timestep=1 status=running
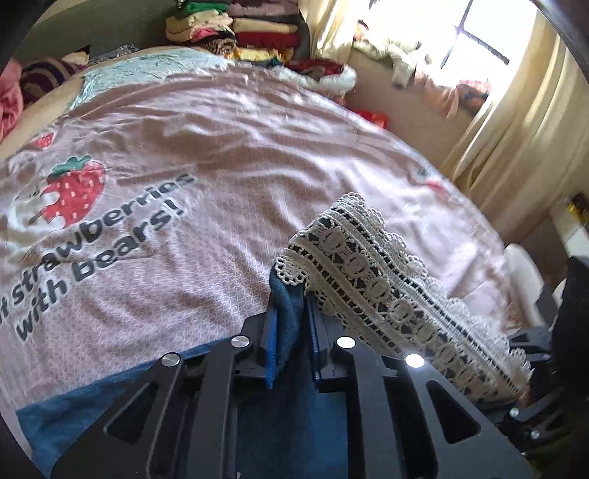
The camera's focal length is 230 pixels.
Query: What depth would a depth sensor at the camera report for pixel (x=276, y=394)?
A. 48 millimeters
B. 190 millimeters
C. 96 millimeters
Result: C. 96 millimeters
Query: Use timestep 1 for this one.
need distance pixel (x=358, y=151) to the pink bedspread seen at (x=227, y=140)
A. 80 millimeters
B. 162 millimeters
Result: B. 162 millimeters
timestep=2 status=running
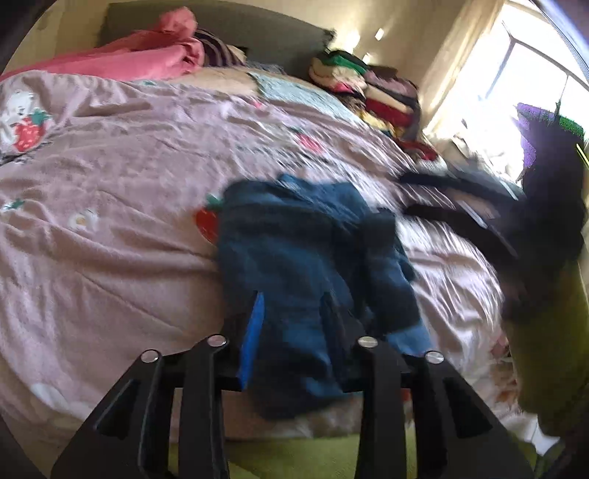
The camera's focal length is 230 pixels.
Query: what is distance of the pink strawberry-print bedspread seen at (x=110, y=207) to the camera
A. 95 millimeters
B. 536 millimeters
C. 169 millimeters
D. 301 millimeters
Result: C. 169 millimeters
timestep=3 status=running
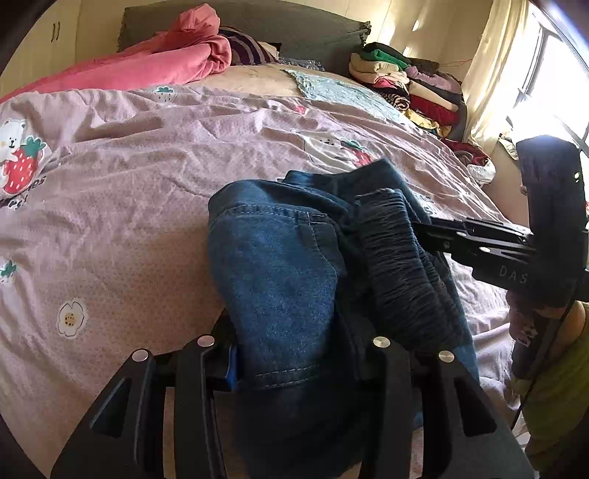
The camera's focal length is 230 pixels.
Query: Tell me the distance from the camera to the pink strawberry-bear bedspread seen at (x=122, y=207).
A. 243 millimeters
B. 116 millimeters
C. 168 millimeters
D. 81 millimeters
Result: C. 168 millimeters
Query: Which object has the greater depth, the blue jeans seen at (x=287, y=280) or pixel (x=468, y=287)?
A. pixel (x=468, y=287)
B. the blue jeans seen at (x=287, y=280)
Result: A. pixel (x=468, y=287)
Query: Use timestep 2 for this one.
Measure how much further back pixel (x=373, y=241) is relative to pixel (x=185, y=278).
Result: 24 millimeters
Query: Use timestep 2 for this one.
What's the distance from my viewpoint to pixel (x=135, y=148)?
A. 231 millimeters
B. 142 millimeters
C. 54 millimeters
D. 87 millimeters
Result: A. 231 millimeters
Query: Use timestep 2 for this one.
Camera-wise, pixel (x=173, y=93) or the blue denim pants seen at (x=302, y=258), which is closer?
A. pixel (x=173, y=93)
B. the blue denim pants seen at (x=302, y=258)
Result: B. the blue denim pants seen at (x=302, y=258)
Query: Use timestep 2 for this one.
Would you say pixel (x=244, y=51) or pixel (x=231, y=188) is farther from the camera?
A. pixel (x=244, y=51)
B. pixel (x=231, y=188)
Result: A. pixel (x=244, y=51)
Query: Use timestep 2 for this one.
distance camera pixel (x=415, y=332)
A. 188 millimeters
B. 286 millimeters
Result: A. 188 millimeters
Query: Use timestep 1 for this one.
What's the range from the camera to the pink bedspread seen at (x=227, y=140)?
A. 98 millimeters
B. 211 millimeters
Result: B. 211 millimeters
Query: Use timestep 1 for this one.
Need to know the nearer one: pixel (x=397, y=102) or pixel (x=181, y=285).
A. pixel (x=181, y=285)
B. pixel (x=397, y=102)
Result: A. pixel (x=181, y=285)
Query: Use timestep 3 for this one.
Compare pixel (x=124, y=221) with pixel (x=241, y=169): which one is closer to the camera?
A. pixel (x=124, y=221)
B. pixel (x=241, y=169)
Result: A. pixel (x=124, y=221)
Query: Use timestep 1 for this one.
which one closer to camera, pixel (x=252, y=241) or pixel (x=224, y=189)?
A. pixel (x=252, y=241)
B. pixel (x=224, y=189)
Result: A. pixel (x=252, y=241)
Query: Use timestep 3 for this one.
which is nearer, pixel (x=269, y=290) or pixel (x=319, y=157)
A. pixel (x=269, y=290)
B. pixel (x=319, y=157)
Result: A. pixel (x=269, y=290)
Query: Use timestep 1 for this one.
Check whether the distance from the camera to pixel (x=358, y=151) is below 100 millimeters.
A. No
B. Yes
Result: A. No
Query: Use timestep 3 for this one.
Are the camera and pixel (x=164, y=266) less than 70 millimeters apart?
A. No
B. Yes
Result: A. No
